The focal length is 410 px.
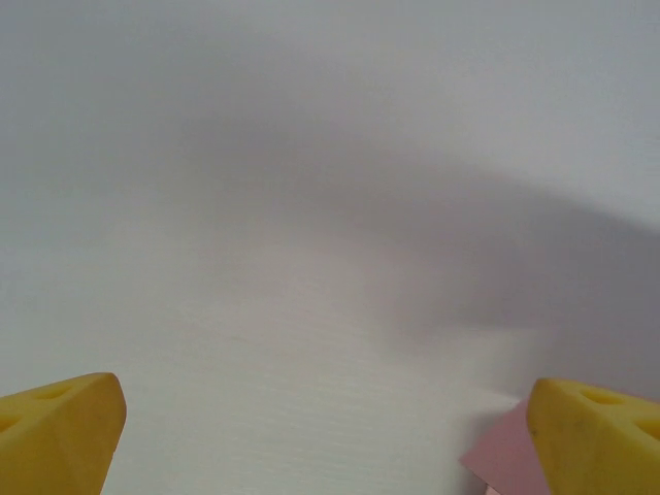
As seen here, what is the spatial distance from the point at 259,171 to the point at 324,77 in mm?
71

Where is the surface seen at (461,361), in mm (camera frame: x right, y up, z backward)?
(78, -66, -233)

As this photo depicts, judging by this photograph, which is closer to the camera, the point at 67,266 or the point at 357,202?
the point at 67,266

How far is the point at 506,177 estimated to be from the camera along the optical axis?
0.261 metres

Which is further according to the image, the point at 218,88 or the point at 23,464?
the point at 218,88

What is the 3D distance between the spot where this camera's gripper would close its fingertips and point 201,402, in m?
0.123

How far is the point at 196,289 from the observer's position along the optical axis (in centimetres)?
20.0

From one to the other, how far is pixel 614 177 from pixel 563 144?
4.7cm

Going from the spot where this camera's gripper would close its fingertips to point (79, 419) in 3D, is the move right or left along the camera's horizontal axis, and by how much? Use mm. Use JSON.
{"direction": "left", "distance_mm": 50}

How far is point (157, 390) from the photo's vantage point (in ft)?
0.616

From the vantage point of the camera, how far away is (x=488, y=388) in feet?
0.771

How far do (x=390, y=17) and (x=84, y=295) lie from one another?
0.238 metres

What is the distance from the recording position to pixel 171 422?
0.187 metres

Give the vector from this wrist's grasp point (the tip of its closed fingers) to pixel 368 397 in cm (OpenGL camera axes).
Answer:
(2.1, -4.5, -12.2)

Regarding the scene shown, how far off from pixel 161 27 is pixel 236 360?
179 mm

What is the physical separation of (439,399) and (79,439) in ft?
0.627

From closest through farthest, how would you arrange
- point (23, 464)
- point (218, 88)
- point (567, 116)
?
point (23, 464) → point (218, 88) → point (567, 116)

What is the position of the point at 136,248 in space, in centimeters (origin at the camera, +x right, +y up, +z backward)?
(-9.2, 0.0, -19.5)

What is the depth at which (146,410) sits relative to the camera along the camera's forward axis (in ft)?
0.608

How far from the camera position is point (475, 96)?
0.264m

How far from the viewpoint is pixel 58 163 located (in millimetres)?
191

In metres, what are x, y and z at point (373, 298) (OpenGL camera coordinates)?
(0.026, -0.028, -0.224)

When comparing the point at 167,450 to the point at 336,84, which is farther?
the point at 336,84

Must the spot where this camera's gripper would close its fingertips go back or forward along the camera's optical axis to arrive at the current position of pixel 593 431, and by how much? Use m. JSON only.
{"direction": "back", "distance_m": 0.020}

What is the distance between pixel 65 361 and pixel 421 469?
18.5 cm

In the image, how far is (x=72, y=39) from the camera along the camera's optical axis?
0.659 ft

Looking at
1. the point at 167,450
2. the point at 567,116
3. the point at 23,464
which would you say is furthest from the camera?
the point at 567,116
